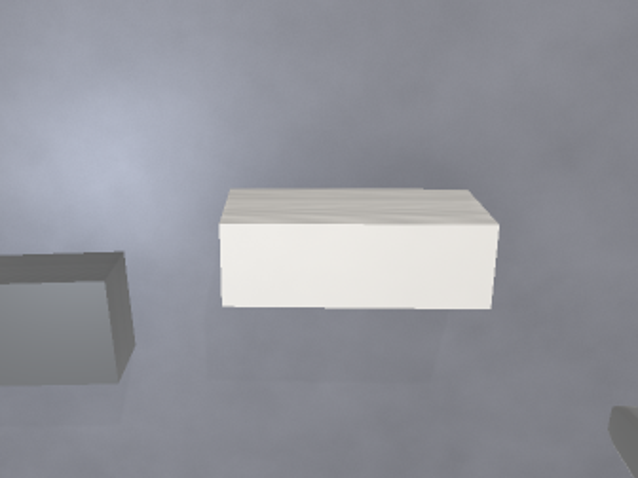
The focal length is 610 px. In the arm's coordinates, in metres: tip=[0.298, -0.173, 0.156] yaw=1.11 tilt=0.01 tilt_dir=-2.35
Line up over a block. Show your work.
Block: pixel (357, 249)
Going straight down, the gripper lands at: (286, 134)
Gap right in the picture ≈ 0.029 m
Gap up in the picture ≈ -0.036 m
Picture right, in the arm's axes = (cos(yaw), sin(yaw)) = (cos(1.11), sin(1.11)) = (0.445, 0.896)
Picture up, in the arm's axes = (-sin(yaw), cos(yaw)) = (-0.896, 0.445)
Move = gap right * picture right + gap up * picture up = 0.029 * (0.445, 0.896) + (-0.036) * (-0.896, 0.445) = (0.045, 0.010) m
New position = tip + move = (0.298, -0.173) + (0.045, 0.010) = (0.343, -0.163) m
Distance to move = sqrt(0.045^2 + 0.010^2) = 0.046 m
Already lined up (within 0.02 m)? 0.046 >= 0.02, so no
